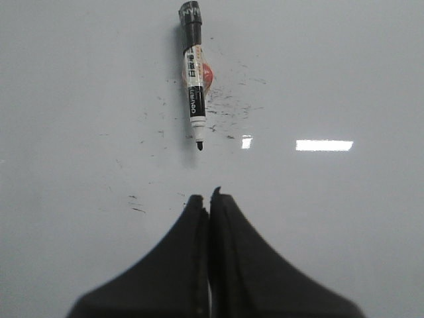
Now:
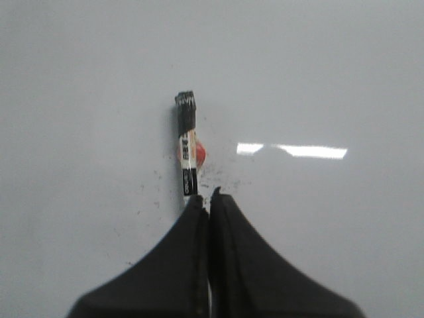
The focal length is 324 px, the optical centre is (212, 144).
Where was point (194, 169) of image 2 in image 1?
[201, 88]
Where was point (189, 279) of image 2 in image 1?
on the gripper
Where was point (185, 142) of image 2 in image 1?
[191, 57]
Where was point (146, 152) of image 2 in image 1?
[148, 76]
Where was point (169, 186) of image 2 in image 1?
[174, 113]
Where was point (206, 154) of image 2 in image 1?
[213, 76]
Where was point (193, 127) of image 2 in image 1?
[199, 43]
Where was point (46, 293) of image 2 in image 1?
[43, 230]
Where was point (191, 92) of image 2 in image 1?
[195, 2]
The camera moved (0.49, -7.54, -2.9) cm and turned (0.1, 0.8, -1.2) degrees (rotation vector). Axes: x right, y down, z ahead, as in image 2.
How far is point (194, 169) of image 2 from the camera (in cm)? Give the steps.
Same point in image 1: (201, 88)
Lens distortion: small
With the camera's turn undone = (201, 88) rotated by (-0.1, -0.8, 1.2) degrees = (198, 88)
Parallax in y = 88 − 169 = -81 px
Pixels from centre = 88 − 144 = -56 px
Depth = (focal length × move down − pixels from centre × move ahead) / parallax = (324 × (-7.54) − (-56) × (-2.9)) / (-81) = (-2442.96 − 162.4) / (-81) = -2605.36 / (-81) = 32.2 cm
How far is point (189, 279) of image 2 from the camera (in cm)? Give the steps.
Same point in image 1: it moves with the camera, so can't triangulate
Depth by eye ≈ 6.6 cm
